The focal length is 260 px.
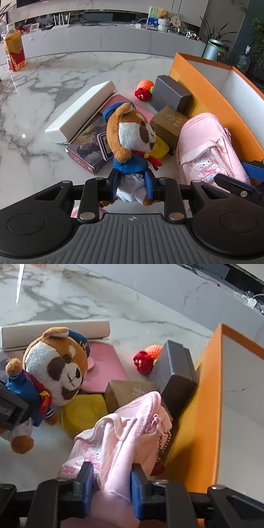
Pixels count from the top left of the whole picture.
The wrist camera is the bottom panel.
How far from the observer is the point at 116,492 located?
11.5cm

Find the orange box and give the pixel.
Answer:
[208, 395]

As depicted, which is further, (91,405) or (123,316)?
(123,316)

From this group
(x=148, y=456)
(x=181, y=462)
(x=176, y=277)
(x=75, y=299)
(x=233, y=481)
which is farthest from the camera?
(x=176, y=277)

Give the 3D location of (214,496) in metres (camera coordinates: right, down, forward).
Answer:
(0.029, 0.034, 0.082)

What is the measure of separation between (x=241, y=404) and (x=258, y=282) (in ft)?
5.803

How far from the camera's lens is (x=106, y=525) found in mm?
110

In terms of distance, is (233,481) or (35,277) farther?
(35,277)

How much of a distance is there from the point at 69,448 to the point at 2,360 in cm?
13.0

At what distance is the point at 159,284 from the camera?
1728 mm

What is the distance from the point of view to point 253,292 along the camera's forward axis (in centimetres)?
177.0

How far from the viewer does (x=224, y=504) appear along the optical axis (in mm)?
75

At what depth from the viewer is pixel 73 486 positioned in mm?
93

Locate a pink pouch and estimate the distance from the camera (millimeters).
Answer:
(117, 440), 135 millimeters

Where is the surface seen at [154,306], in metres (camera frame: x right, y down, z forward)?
(0.057, -0.220, 0.610)

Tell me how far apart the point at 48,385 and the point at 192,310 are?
174.5 centimetres

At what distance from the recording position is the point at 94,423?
0.258 m

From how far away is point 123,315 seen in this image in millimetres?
515

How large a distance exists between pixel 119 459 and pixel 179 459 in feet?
0.361
